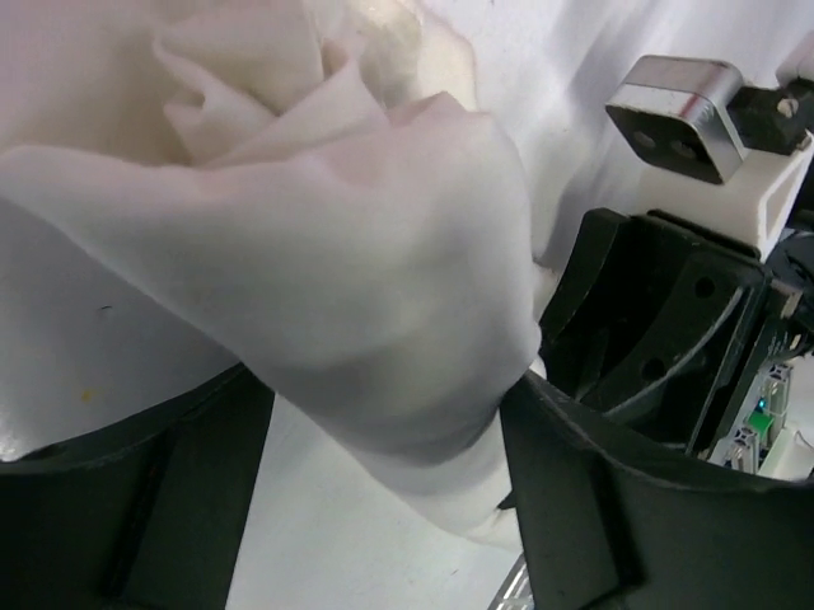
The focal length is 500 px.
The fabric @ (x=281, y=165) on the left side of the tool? yes
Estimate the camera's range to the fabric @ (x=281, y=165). Roughly 88 mm from the viewpoint.
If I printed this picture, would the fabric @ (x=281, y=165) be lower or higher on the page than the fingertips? In the picture, the fabric @ (x=281, y=165) appears higher than the fingertips.
